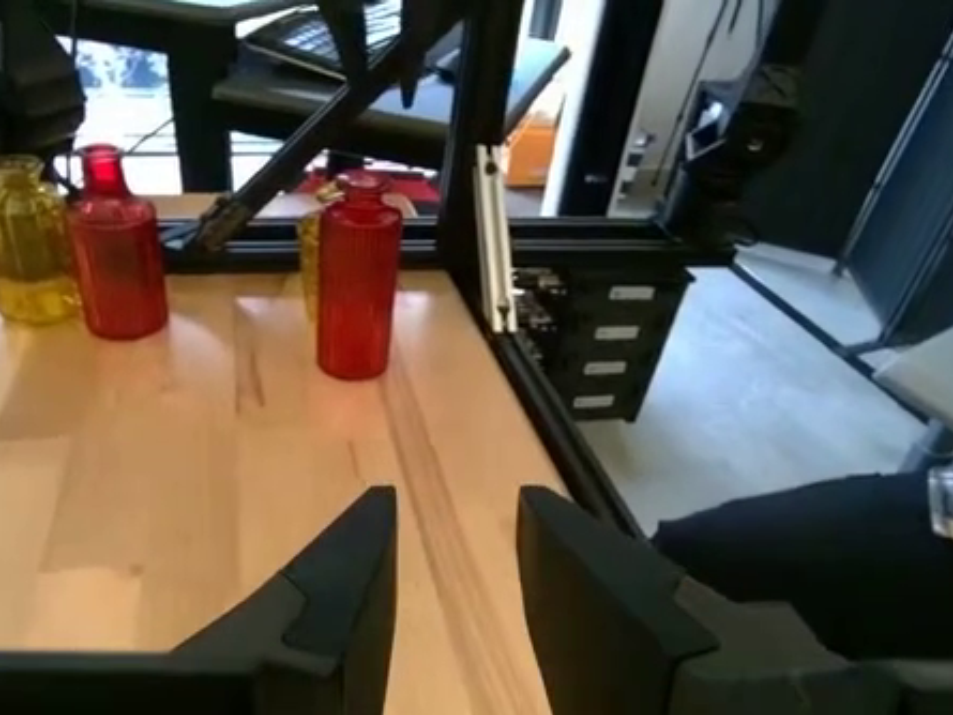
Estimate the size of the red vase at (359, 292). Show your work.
Actual span ≈ 13.5 cm
Opposite edges: (357, 378), (362, 172)
Apparent span = √((362 - 357)² + (378 - 172)²) = 206 px
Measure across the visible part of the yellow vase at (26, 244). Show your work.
Actual span ≈ 11.4 cm
Opposite edges: (13, 157), (38, 324)
Apparent span = √((38 - 13)² + (324 - 157)²) = 169 px
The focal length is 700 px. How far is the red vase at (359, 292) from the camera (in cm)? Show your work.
Distance from the camera = focal length × actual span / apparent span = 700 × 13.5 / 206 = 45.9 cm
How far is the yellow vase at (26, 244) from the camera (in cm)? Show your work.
Distance from the camera = focal length × actual span / apparent span = 700 × 11.4 / 169 = 47.2 cm
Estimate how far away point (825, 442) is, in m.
1.783
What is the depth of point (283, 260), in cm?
59.2
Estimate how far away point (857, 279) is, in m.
2.620
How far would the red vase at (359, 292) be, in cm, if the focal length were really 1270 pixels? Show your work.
Distance from the camera = focal length × actual span / apparent span = 1270 × 13.5 / 206 = 83.2 cm
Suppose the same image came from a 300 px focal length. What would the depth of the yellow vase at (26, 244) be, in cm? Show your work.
Distance from the camera = focal length × actual span / apparent span = 300 × 11.4 / 169 = 20.2 cm
